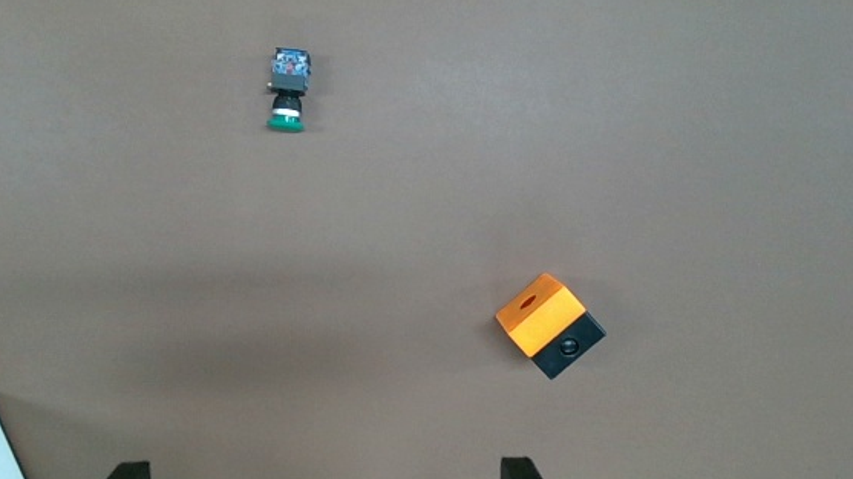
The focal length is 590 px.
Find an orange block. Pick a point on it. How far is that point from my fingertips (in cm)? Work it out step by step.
Where the fingertips would meet: at (327, 469), depth: about 16.4 cm
Orange block: at (544, 308), depth: about 57.2 cm
Ahead = object depth - fingertip depth = 57.2 - 16.4 = 40.8 cm
Right of the fingertips: about 18.3 cm
Down from the fingertips: about -0.7 cm
Straight-line distance = sqrt(ahead^2 + right^2 + down^2) = sqrt(40.8^2 + 18.3^2 + (-0.7)^2) = 44.7 cm
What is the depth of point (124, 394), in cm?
67.7
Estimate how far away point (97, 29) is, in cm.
61.6
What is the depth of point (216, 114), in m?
0.626
